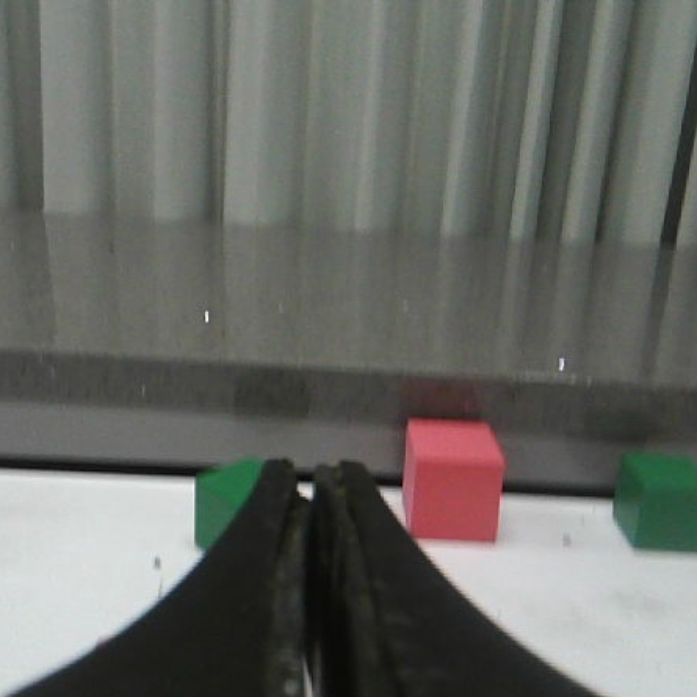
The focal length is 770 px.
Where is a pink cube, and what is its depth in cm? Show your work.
Pixel: (455, 462)
Edge pixels: (450, 537), (456, 422)
Apparent size = √((456 − 450)² + (537 − 422)²) = 115 px
Real size ≈ 8.3 cm
Distance = focal length × real size ÷ apparent size = 770 × 8.3 ÷ 115 = 55.6 cm
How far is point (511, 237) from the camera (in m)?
1.173
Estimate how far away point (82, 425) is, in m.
0.588
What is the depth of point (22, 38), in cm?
110.7
